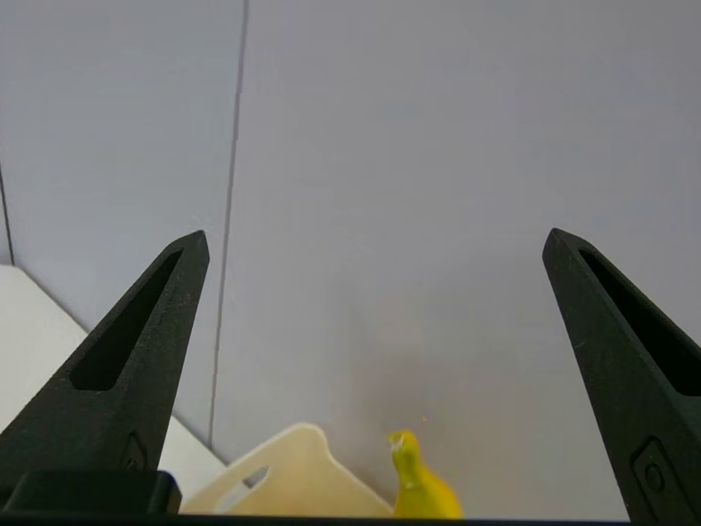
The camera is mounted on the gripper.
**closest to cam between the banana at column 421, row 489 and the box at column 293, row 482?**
the banana

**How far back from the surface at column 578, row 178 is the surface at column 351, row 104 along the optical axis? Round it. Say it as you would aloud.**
two inches

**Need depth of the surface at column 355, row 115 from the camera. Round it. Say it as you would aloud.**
nine inches

